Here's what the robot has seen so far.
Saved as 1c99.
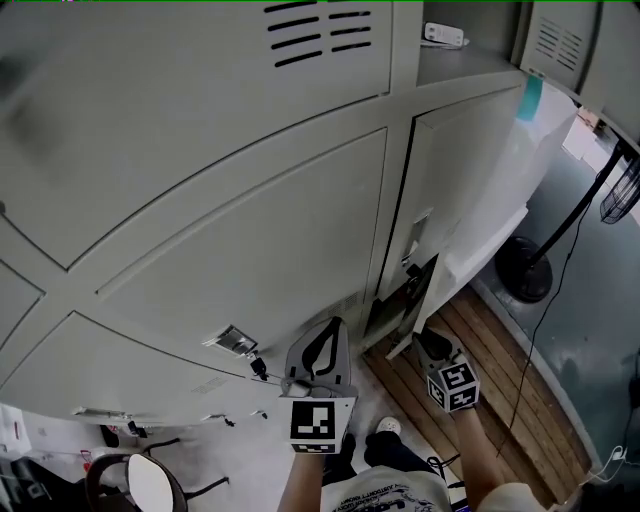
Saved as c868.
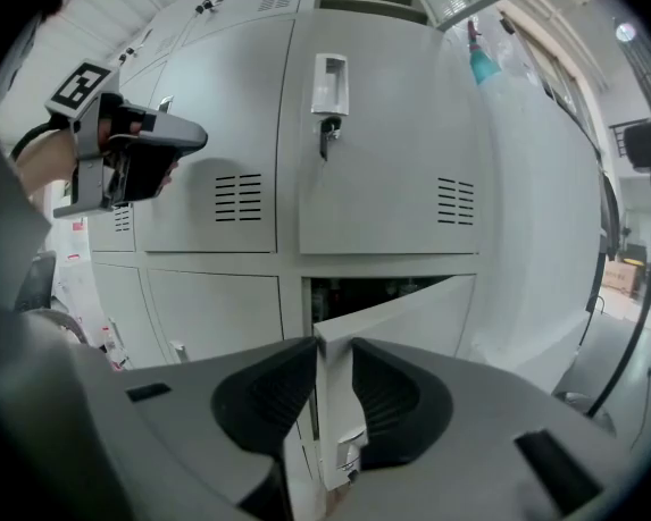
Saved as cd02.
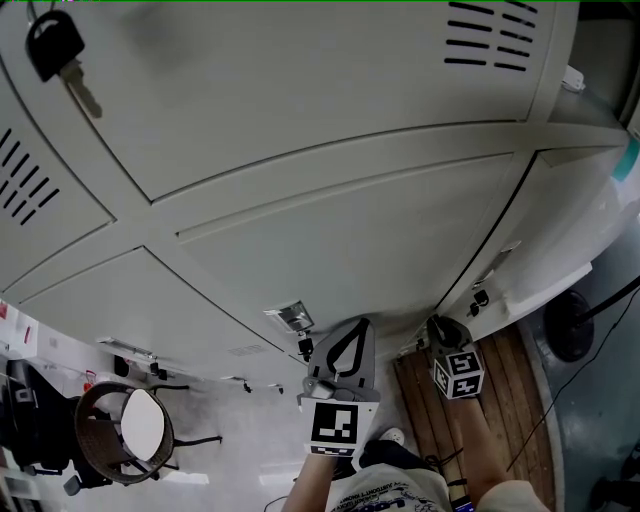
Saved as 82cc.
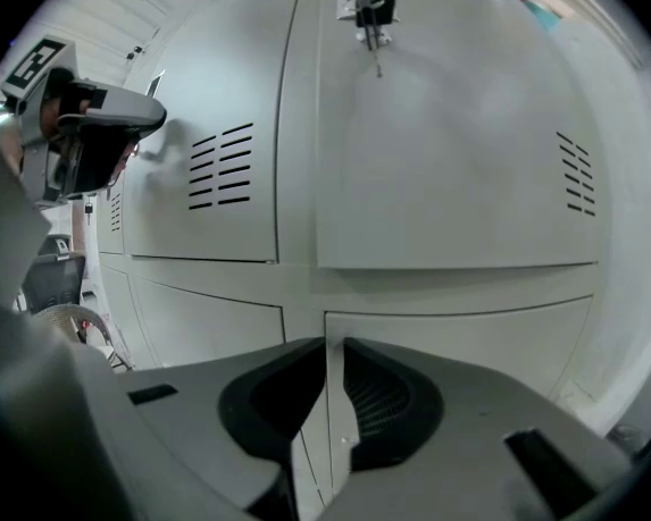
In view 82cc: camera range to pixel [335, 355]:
121 millimetres
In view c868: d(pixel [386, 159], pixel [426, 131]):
75 millimetres
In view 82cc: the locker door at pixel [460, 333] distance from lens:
86 millimetres
